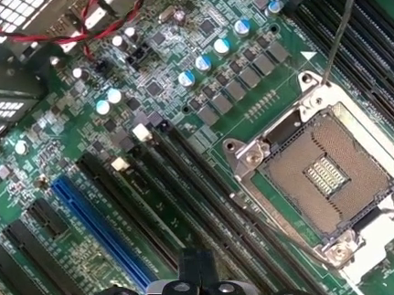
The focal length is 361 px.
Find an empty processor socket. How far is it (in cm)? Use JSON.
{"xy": [329, 174], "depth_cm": 20.0}
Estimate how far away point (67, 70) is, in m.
0.214
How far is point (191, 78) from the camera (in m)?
0.199
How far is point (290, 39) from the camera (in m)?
0.201
